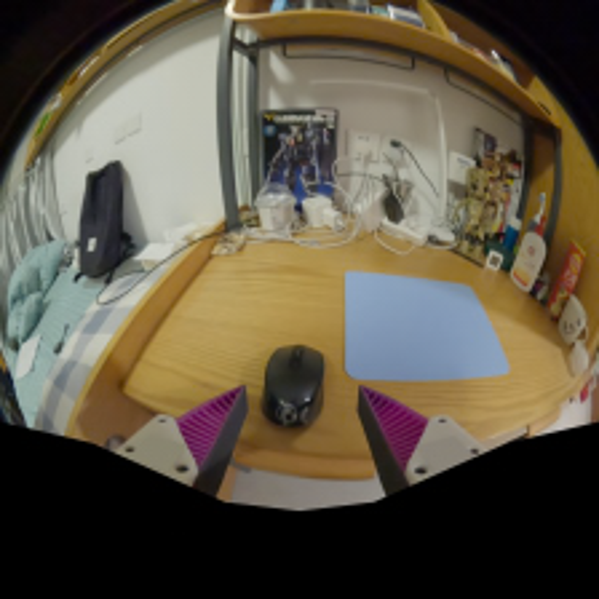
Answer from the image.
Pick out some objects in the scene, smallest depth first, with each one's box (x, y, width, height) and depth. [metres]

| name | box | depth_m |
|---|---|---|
| black computer mouse | [262, 345, 62, 83] | 0.226 |
| blue mouse pad | [345, 273, 163, 109] | 0.307 |
| book | [259, 107, 78, 99] | 0.508 |
| white power strip | [380, 217, 48, 29] | 0.512 |
| white power adapter | [302, 195, 30, 32] | 0.529 |

